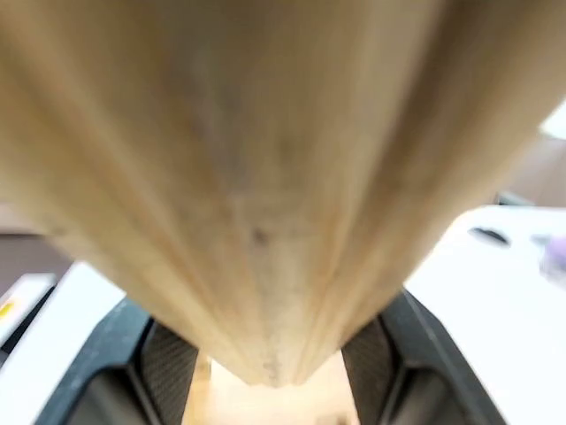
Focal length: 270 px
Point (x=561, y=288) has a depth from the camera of 54 centimeters.
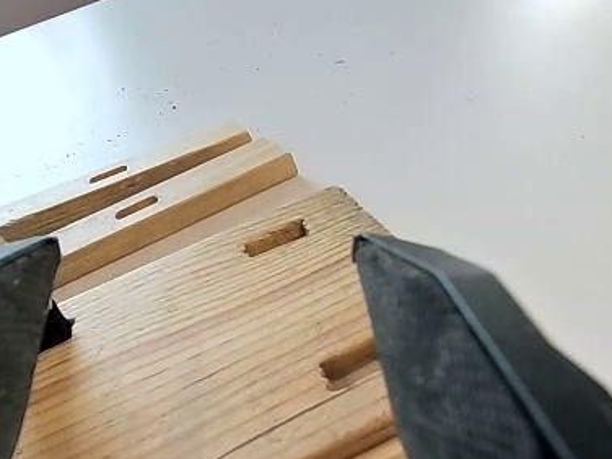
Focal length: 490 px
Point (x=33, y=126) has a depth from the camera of 47 centimeters.
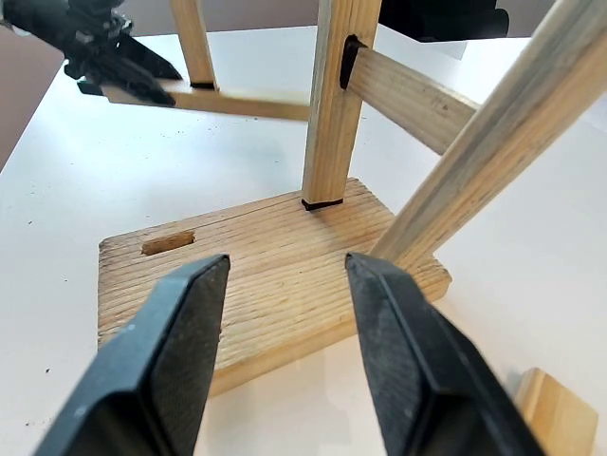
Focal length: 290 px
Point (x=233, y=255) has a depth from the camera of 21 centimeters.
